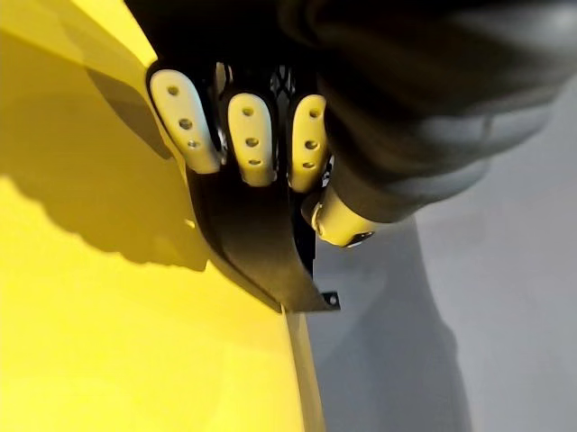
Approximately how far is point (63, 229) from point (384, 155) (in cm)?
11.0

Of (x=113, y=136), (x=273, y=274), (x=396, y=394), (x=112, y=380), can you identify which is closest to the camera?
(x=112, y=380)

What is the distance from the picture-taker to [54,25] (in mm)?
118

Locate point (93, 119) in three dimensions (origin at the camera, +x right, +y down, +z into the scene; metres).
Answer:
(-0.090, -0.047, 0.121)

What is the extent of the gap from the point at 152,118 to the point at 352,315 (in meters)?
0.616

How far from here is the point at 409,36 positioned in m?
0.041

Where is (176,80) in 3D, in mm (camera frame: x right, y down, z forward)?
(-30, -36, 69)

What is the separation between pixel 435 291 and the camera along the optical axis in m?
0.666

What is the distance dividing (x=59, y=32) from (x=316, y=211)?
5.47 inches

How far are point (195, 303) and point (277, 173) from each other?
0.092 meters

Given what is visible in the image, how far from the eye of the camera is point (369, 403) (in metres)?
0.592

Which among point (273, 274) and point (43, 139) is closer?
point (43, 139)

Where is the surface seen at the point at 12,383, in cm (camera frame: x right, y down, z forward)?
(-7.8, 4.4, 7.2)

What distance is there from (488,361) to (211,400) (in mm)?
695

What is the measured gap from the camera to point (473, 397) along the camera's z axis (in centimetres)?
58.4

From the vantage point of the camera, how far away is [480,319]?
63.6 cm

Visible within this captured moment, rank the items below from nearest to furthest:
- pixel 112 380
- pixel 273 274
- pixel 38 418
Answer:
pixel 38 418
pixel 112 380
pixel 273 274

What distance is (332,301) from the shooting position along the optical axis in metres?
0.252

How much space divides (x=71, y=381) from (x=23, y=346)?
1.8 cm

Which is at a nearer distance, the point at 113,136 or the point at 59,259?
the point at 59,259

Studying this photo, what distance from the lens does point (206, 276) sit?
0.165m

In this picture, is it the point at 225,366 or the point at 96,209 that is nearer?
the point at 96,209

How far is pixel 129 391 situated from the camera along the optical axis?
102 mm
